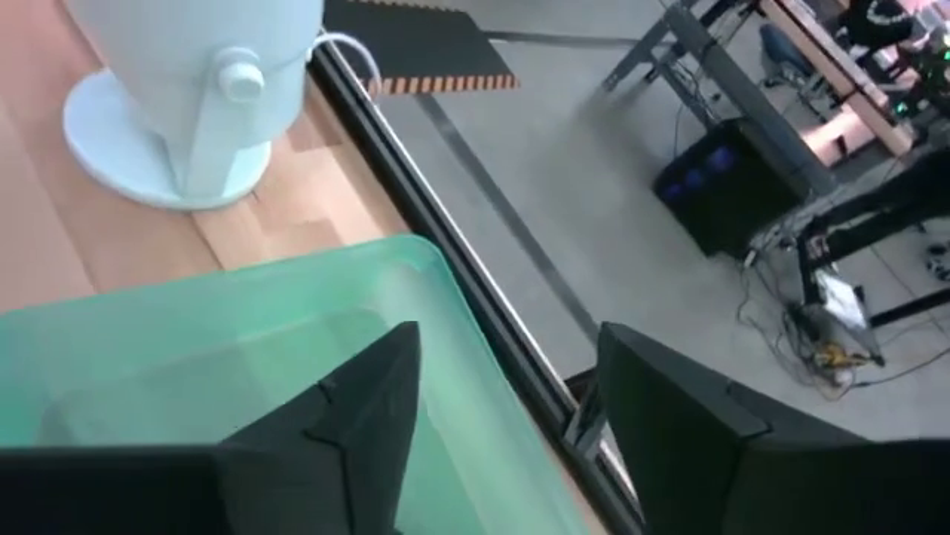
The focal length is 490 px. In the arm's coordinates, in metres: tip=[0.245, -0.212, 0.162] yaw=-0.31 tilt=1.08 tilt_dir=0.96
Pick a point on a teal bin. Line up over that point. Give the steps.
Teal bin: pixel (153, 364)
Spot straight below the gripper: (321, 493)
Offset right in the picture ≈ -0.088 m
Offset up in the picture ≈ 0.045 m
Picture right, in the arm's axes = (cos(yaw), sin(yaw)) = (cos(-0.31), sin(-0.31)) = (0.952, -0.305)
Picture up, in the arm's axes = (-sin(yaw), cos(yaw)) = (0.305, 0.952)
Move = offset right × picture right + offset up × picture up = -0.088 × (0.952, -0.305) + 0.045 × (0.305, 0.952) = (-0.070, 0.070) m
New position = tip + move = (0.245, -0.212) + (-0.070, 0.070) = (0.175, -0.142) m
Length of the move = √((-0.070)² + 0.070²) = 0.099 m
Lined up to begin with (within 0.02 m)? 0.099 ≥ 0.02, so no
